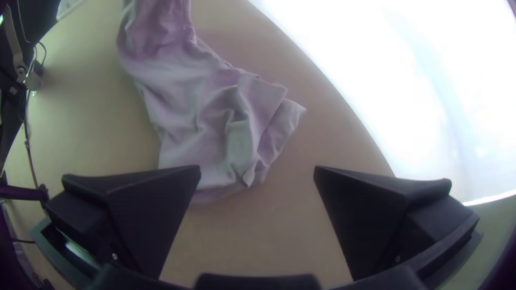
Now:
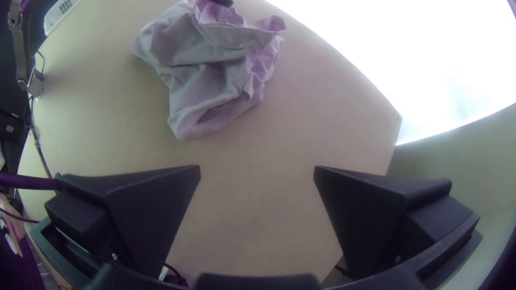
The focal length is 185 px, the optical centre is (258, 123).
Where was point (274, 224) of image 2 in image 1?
out of view
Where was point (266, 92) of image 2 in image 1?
[270, 170]
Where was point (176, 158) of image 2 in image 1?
hidden
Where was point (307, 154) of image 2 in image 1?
[298, 240]
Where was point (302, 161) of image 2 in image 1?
[290, 247]
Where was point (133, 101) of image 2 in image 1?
[121, 144]
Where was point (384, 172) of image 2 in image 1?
hidden
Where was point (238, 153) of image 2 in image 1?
[226, 231]
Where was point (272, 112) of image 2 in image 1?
[271, 194]
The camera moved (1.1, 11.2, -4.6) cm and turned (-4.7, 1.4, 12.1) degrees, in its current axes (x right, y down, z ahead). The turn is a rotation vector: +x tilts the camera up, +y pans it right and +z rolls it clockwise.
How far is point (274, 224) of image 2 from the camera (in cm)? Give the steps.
Same point in image 1: out of view, so can't triangulate
Depth by eye ~ 30.1 cm
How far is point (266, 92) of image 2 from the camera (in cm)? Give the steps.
Same point in image 1: (270, 170)
Lens distortion: small
Without the rotation = (270, 170) rotated by (4.7, -1.4, -12.1) degrees = (273, 151)
Parallax in y = 151 - 92 = 59 px
Pixels from centre = 151 - 123 = 28 px
Depth = (focal length * move down - pixels from centre * move ahead) / parallax = (185 * 11.2 - 28 * (-4.6)) / 59 = (2072 - (-128.8)) / 59 = 2200.8 / 59 = 37.3 cm
